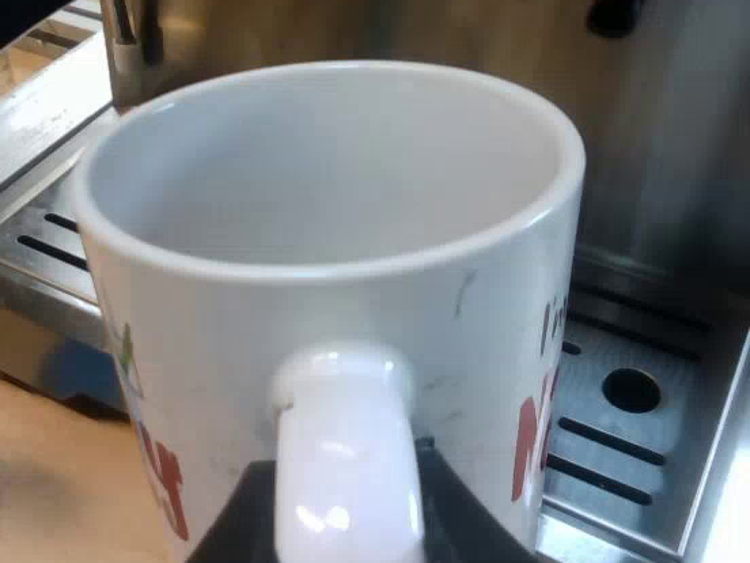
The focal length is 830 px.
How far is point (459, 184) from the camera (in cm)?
16.2
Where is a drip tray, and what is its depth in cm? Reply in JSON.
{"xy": [641, 433], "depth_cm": 27.5}
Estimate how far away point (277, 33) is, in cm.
31.6
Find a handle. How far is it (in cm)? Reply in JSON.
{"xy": [343, 487], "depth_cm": 9.2}
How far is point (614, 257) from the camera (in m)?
0.316
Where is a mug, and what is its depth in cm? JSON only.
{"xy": [329, 242], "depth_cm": 17.8}
